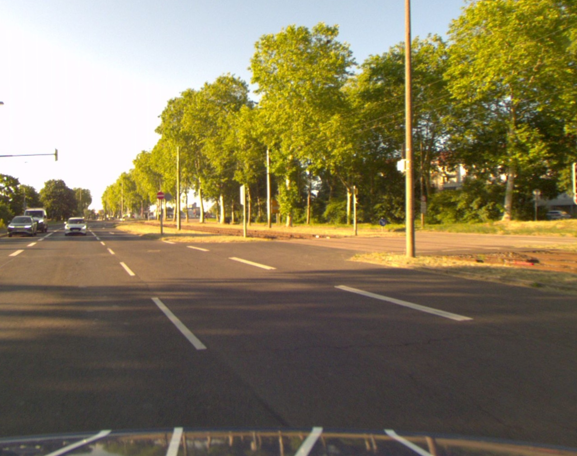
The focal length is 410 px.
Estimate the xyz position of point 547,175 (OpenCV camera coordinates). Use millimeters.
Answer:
(25145, -5432, 50959)

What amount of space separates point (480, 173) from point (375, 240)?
2595 cm

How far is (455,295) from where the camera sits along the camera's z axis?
935cm

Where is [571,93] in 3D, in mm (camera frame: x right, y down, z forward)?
(19394, -9750, 36265)

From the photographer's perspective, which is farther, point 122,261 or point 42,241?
point 42,241

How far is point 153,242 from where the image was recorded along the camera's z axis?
77.7 ft

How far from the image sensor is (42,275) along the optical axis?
32.6ft

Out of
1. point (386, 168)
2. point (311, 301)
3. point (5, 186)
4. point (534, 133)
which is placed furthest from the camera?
point (386, 168)

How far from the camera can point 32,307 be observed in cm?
652

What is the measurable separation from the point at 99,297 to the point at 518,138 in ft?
130

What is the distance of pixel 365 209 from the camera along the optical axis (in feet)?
207

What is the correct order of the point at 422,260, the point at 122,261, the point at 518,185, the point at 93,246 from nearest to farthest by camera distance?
1. the point at 122,261
2. the point at 422,260
3. the point at 93,246
4. the point at 518,185

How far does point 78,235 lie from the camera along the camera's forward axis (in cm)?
3021

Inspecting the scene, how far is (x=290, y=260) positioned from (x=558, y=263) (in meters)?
8.35

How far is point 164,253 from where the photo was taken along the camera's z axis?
54.1 ft

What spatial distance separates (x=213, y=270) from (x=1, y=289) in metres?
5.86

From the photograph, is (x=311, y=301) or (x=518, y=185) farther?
(x=518, y=185)

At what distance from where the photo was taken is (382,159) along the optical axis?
62291 mm

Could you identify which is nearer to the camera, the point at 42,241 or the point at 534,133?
the point at 42,241

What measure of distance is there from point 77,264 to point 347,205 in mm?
59177

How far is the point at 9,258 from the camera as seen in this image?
13171 millimetres

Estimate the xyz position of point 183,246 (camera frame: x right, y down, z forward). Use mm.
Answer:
(-5373, 974, 20057)

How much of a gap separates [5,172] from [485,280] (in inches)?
2597
